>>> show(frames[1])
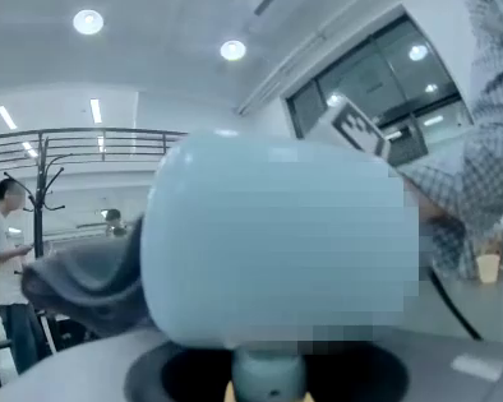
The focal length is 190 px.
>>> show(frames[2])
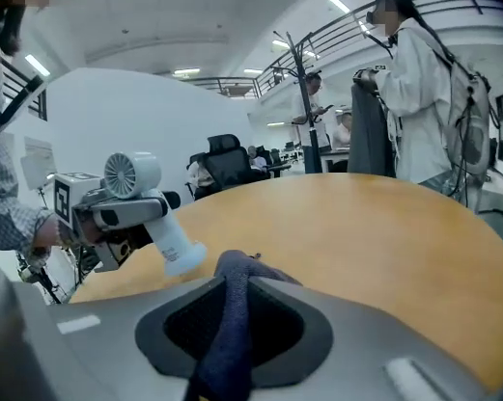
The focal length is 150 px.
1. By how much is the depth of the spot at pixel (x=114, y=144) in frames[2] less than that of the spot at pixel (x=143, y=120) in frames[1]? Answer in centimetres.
209 cm
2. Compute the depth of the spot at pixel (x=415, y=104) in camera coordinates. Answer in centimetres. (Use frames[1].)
234 cm
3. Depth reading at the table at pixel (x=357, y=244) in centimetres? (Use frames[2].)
19 cm
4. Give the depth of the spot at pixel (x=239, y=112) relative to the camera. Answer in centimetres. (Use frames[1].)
519 cm
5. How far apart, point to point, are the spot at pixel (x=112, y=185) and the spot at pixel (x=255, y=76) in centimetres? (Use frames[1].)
424 cm
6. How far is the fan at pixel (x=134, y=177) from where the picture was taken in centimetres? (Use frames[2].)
14 cm
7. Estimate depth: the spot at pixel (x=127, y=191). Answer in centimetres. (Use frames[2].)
14 cm
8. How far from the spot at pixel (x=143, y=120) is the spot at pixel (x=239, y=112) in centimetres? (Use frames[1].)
256 cm
